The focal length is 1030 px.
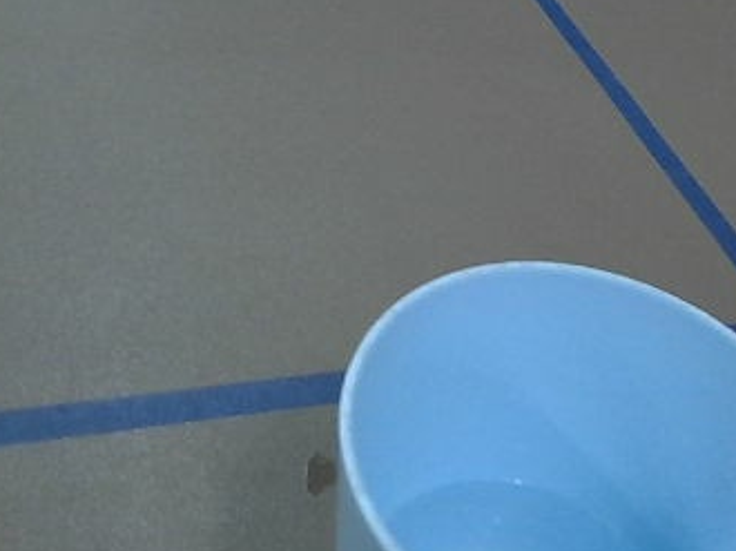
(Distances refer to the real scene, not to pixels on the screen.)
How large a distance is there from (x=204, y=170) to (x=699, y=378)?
0.184 m

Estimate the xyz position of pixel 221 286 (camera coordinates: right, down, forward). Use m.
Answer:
(-0.039, 0.003, 0.281)

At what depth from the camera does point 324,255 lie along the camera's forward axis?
0.296 metres

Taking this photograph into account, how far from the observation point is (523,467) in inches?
7.99

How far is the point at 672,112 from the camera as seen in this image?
385 mm

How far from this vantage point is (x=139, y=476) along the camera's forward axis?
23.3 cm

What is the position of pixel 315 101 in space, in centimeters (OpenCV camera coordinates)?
(-1.8, -5.9, 35.3)

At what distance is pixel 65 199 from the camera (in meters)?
0.298

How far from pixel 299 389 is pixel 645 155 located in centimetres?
17.0

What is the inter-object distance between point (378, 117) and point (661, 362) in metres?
0.192

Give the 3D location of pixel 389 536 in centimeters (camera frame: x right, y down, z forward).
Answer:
(0.3, 3.3, 13.0)

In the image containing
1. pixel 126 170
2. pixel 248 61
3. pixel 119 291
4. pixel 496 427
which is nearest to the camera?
pixel 496 427

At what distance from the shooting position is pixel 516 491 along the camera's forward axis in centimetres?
20.6

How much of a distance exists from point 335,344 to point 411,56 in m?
0.155

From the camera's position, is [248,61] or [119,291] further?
[248,61]

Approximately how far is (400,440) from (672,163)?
8.42 inches

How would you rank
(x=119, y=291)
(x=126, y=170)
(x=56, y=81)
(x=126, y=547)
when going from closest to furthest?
(x=126, y=547) < (x=119, y=291) < (x=126, y=170) < (x=56, y=81)

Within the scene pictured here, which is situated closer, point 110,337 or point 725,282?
point 110,337

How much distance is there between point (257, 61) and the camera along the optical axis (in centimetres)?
36.7

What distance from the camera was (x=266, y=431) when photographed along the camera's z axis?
247mm

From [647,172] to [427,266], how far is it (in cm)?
10.1

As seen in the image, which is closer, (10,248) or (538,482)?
(538,482)

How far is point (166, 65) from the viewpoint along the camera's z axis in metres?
0.355
